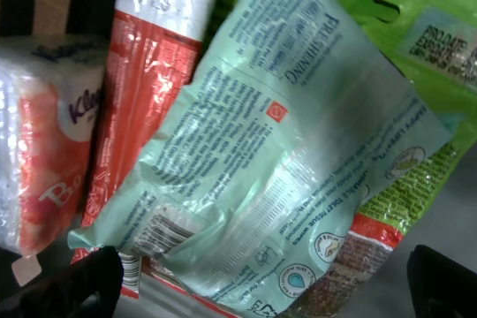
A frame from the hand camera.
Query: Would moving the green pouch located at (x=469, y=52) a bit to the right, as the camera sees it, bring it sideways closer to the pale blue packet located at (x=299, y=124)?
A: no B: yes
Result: A: no
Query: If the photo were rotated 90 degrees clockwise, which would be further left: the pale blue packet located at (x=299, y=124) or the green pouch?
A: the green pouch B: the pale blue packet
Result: B: the pale blue packet
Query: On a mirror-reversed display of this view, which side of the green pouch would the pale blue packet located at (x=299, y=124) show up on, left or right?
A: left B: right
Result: B: right
